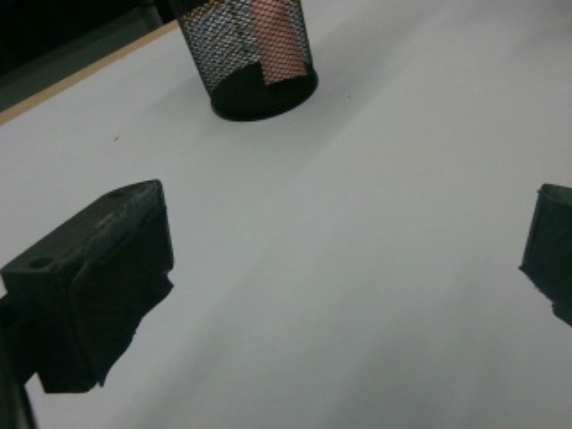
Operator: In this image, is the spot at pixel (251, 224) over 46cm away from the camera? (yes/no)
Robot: no
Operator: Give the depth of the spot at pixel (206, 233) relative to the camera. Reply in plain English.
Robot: The photo places the spot at pixel (206, 233) at a depth of 20.5cm.
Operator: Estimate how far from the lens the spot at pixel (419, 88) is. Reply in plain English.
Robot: In this image, the depth of the spot at pixel (419, 88) is roughly 25.7cm.
